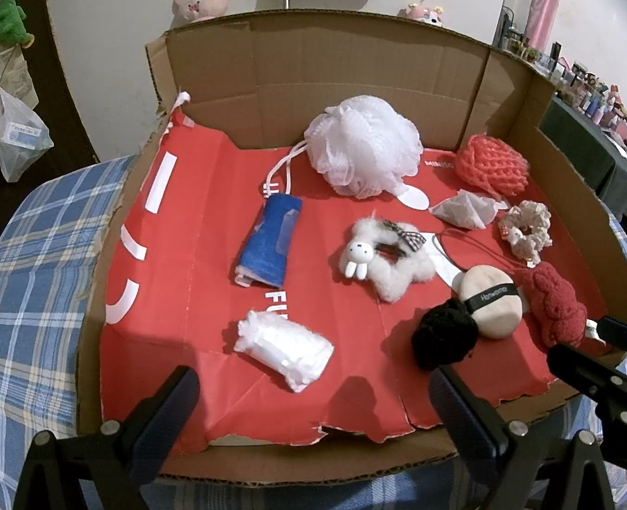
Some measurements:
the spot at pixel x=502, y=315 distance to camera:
155 millimetres
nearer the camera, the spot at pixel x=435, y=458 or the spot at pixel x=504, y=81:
the spot at pixel x=435, y=458
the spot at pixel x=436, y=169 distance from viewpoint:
261 millimetres
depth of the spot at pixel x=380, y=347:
153 millimetres
